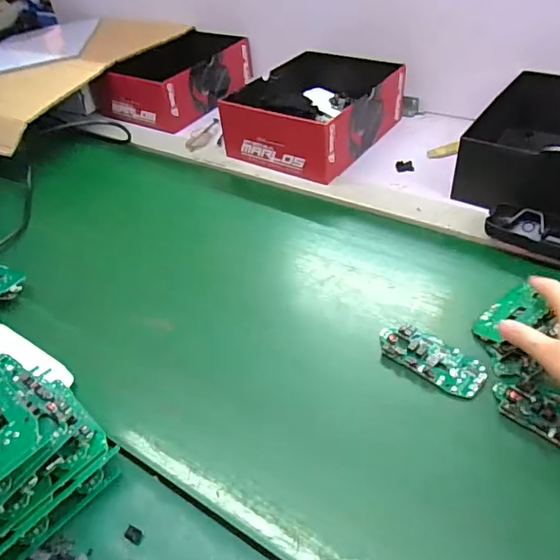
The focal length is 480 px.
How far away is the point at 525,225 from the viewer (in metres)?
0.54

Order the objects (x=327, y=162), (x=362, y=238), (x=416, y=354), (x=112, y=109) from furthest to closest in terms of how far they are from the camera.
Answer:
(x=112, y=109), (x=327, y=162), (x=362, y=238), (x=416, y=354)

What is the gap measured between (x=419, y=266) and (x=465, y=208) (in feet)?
0.36

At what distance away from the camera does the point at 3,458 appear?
0.33 meters

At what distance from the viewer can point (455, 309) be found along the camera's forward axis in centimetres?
49.2

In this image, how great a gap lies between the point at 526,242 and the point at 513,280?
0.05 meters

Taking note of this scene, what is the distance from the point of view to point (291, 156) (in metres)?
0.68

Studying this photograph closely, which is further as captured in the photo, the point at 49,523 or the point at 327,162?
the point at 327,162

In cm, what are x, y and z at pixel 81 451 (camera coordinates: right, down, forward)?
(-15.4, 13.3, 37.5)

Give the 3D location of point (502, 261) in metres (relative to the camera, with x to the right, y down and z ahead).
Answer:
(0.246, -0.021, 0.532)

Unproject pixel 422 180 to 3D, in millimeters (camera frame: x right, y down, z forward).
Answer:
(195, -137, 660)

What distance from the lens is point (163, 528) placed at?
1.172 feet

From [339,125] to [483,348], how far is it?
35.0 cm

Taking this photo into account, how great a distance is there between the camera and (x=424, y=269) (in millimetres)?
542

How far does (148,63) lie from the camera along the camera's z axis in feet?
2.96

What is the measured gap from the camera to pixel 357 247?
58.1 centimetres

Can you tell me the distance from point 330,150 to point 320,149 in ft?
0.06

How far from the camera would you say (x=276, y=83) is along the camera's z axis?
790 millimetres

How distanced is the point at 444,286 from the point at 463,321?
56 millimetres

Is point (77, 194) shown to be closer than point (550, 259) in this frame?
No

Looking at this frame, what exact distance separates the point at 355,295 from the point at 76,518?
12.96 inches

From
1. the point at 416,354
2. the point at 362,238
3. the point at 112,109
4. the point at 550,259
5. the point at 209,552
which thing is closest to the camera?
the point at 209,552

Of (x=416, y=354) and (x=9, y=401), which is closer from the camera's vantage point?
(x=9, y=401)
